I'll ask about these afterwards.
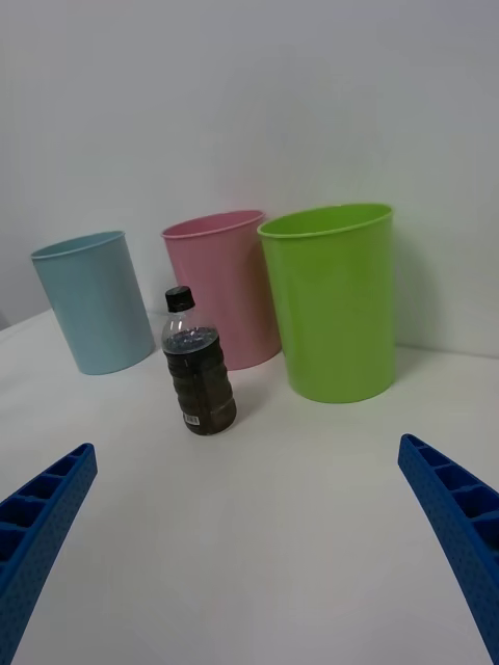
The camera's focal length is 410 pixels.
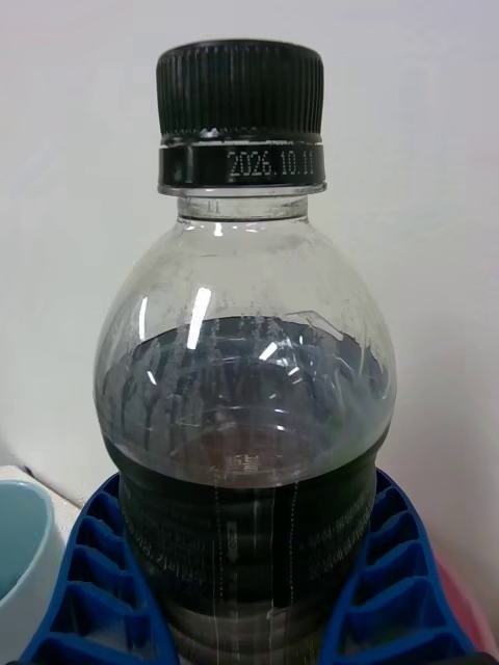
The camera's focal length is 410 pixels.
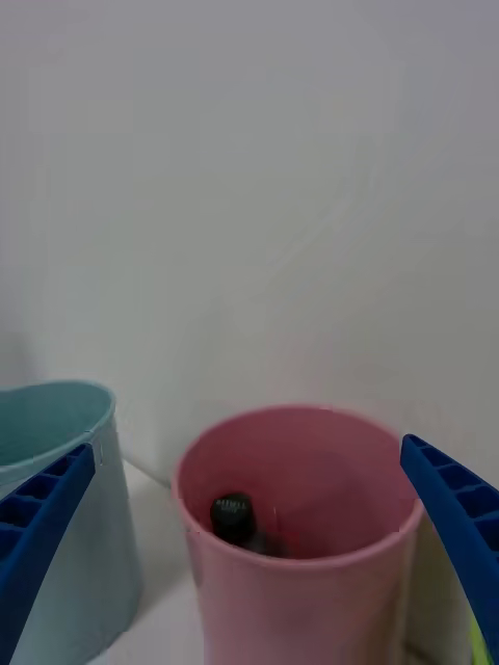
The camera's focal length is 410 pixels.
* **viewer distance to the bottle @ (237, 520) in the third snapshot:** 31.3 centimeters
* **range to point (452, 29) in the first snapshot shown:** 43.1 centimeters
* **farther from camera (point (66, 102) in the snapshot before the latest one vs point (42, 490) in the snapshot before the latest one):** point (42, 490) in the snapshot before the latest one
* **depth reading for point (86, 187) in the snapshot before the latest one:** 28.9 centimeters
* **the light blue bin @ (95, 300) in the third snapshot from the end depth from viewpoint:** 66.9 centimeters
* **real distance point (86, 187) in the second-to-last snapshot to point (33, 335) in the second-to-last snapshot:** 21.5 centimeters
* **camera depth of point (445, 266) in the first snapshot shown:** 54.1 centimeters
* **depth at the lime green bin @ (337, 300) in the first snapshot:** 45.9 centimeters
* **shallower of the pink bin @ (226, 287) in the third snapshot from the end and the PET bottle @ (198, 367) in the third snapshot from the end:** the PET bottle
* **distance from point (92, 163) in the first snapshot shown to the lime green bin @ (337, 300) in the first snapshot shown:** 66.4 centimeters
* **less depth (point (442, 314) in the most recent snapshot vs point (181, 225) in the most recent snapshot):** point (442, 314) in the most recent snapshot
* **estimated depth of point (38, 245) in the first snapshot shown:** 113.2 centimeters
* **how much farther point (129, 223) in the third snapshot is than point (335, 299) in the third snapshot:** 14.8 centimeters
